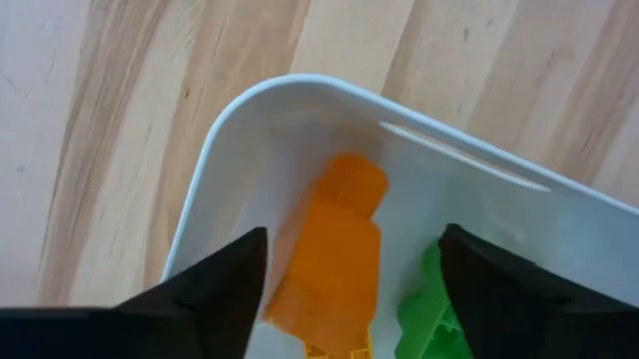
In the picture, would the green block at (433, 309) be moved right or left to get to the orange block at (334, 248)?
Left.
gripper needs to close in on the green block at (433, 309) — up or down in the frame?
Down.
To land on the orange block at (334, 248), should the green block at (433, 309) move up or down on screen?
Up.
